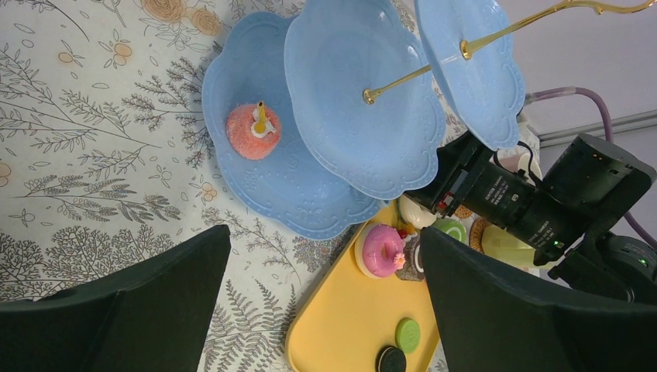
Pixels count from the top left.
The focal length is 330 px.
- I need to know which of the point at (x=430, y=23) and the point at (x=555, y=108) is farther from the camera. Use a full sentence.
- Of the point at (x=430, y=23) and the point at (x=555, y=108), the camera is farther from the point at (x=555, y=108).
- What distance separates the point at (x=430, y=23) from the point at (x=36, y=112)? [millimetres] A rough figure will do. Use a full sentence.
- The real-world distance between the point at (x=430, y=23) and the point at (x=36, y=112) is approximately 285 millimetres.
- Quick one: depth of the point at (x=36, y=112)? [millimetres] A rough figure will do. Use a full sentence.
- Seen from the camera, the point at (x=36, y=112) lies at a depth of 245 millimetres.
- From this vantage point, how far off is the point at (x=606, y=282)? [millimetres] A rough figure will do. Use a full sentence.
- The point at (x=606, y=282) lies at roughly 281 millimetres from the camera.
